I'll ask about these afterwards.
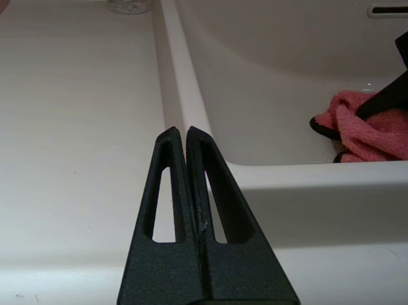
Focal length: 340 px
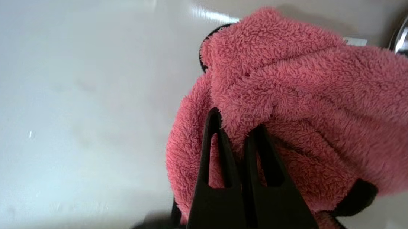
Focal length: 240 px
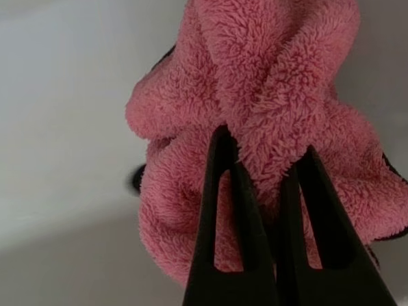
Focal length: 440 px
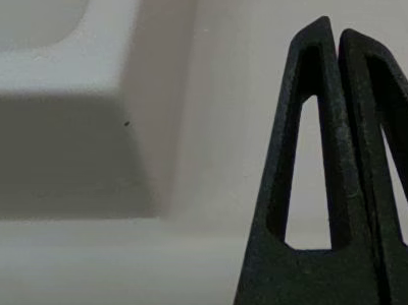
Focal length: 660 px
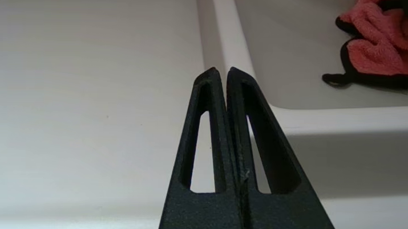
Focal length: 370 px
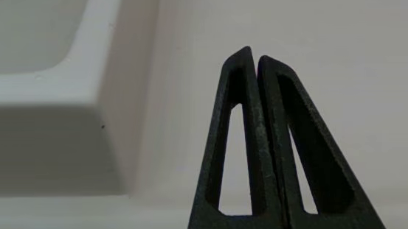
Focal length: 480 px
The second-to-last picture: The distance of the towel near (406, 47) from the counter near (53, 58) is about 33.3cm.
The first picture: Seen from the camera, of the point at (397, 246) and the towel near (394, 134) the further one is the towel near (394, 134).
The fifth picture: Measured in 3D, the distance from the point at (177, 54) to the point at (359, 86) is 18.5cm.
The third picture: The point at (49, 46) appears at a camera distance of 28.0cm.
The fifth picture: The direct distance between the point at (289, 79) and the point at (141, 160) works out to 18.6cm.
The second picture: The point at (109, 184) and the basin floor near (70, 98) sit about 7.1cm from each other.
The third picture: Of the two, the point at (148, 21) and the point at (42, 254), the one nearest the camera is the point at (148, 21).
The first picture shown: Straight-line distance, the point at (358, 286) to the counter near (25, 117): 28.5cm.
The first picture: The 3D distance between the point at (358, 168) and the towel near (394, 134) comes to 15.8cm.
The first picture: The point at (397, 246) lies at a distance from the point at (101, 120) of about 24.1cm.
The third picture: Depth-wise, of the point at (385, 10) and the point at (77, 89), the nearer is the point at (385, 10).
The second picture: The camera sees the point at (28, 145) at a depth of 18.9cm.
